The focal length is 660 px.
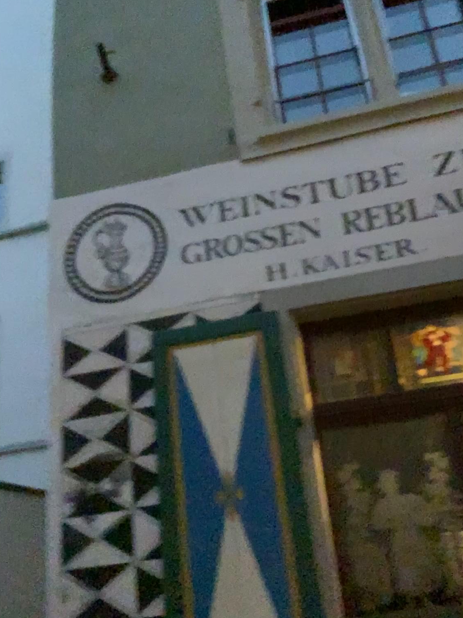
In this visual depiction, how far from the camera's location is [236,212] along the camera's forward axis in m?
4.08

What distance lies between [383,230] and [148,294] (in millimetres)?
1461

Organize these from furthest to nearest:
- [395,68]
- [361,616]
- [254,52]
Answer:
1. [254,52]
2. [395,68]
3. [361,616]

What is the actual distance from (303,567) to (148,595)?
2.73ft

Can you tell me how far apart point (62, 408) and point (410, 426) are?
78.6 inches

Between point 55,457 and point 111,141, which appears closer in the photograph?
point 55,457

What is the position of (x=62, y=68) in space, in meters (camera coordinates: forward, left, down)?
(4.90, 1.27, -1.81)

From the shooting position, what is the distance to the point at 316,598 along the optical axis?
314cm

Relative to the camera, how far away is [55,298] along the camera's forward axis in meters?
4.19

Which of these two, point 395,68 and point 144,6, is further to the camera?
point 144,6

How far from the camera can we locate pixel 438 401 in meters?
3.56

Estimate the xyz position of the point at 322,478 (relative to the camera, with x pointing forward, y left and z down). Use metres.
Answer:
(3.41, -0.47, 0.87)

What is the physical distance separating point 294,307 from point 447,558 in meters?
1.51

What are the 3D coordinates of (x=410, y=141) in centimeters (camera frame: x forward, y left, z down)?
(392, -108, -101)

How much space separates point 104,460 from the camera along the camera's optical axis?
3.74 m

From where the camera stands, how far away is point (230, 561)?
3.28 metres

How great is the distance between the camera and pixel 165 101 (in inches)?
179

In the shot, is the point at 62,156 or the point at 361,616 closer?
the point at 361,616

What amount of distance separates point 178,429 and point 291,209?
1.47 meters

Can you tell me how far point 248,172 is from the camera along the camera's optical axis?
4.16 metres

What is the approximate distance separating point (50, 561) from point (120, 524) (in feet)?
1.51

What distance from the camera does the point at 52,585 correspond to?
11.9ft

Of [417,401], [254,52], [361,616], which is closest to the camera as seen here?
[361,616]
